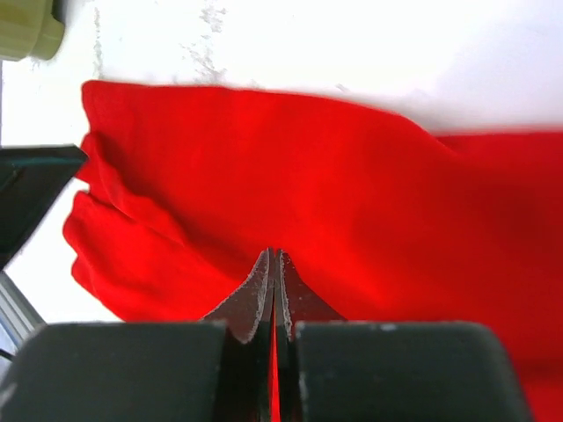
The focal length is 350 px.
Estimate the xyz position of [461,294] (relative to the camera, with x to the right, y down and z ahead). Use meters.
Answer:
(0.083, 0.038, 0.156)

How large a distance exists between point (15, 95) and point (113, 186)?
30.9cm

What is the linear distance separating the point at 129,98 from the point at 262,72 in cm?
14.6

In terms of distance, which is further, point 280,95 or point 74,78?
point 74,78

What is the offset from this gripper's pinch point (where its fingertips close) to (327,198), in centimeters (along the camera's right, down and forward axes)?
(2.9, -2.8, 4.5)

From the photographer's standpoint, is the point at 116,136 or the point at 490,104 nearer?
the point at 490,104

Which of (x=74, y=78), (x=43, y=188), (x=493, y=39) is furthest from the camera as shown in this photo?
(x=74, y=78)

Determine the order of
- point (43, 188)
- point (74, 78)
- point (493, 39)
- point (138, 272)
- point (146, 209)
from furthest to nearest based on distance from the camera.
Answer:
1. point (74, 78)
2. point (138, 272)
3. point (146, 209)
4. point (43, 188)
5. point (493, 39)

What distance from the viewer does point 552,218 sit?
135 millimetres

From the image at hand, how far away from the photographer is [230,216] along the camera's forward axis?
0.24 m

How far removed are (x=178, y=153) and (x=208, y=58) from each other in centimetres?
7.4

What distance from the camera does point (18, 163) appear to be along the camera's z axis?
0.18m

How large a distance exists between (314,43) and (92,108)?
0.24 m

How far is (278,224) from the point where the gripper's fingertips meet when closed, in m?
0.07

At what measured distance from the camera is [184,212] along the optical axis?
268 mm

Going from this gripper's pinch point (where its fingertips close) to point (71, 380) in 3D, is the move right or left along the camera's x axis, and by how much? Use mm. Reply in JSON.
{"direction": "left", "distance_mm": 17}

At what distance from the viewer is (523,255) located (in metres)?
0.14

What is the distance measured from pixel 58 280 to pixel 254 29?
0.40 meters

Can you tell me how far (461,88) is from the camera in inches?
6.10

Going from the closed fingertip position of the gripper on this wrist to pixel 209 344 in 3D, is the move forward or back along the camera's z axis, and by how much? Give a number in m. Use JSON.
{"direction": "back", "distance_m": 0.116}

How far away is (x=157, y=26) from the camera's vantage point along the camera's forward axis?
0.28 metres

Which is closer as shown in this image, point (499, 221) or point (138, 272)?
point (499, 221)

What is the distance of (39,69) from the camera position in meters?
0.41

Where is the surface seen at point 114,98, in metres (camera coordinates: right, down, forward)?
(-0.151, -0.104, 0.312)

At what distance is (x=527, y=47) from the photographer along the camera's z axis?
0.14 m

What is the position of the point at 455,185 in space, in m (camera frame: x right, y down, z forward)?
(0.080, -0.012, 0.156)

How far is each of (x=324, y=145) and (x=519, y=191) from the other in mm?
95
